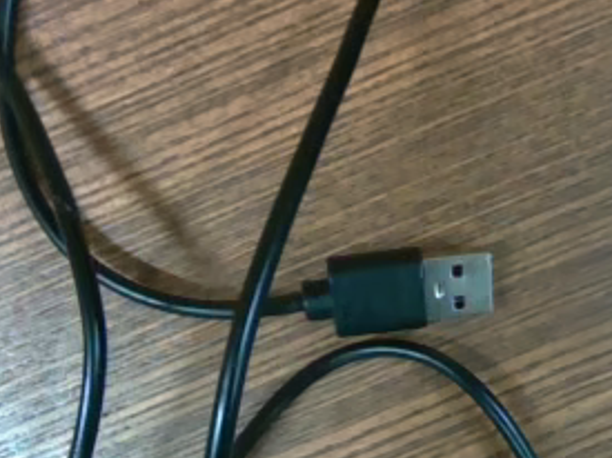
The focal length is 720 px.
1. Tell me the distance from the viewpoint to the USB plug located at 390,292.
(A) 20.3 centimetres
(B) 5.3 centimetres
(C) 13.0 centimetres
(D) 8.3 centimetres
C
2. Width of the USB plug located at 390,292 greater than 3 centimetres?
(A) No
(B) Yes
A
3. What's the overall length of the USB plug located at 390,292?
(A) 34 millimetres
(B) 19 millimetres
A
